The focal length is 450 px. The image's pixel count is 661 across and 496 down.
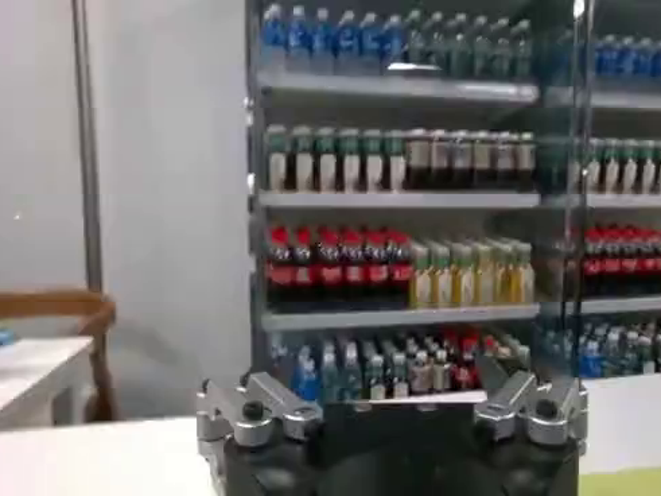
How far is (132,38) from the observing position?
1745mm

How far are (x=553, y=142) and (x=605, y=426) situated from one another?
1.06m

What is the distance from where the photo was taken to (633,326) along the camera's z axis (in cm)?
161.5

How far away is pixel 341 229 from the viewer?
154.2 cm

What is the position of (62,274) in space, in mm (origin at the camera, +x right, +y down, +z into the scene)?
(-1043, 103, 1796)

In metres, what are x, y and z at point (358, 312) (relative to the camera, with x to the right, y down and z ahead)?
(0.087, 0.192, 1.330)

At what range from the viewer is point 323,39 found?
1.33 meters

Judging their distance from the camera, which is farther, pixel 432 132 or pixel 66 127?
pixel 66 127

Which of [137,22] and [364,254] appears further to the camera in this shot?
[137,22]

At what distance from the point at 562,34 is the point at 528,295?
819 millimetres

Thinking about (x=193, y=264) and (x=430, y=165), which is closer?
(x=430, y=165)

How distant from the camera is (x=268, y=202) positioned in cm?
129.4

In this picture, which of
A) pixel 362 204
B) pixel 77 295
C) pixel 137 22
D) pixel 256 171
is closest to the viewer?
pixel 256 171

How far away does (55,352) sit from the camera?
0.84 m

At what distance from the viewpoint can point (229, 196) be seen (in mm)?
1823

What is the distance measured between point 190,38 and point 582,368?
1890 mm

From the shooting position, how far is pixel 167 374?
6.151ft

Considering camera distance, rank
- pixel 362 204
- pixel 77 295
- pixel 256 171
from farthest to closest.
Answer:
pixel 77 295 > pixel 362 204 > pixel 256 171

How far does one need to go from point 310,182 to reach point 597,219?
1255 mm

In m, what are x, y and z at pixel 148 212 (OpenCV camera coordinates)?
(-0.716, -0.141, 1.808)

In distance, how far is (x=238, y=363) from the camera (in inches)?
74.56

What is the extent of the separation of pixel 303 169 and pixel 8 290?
1307 mm

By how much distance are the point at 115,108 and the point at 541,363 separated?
71.64 inches
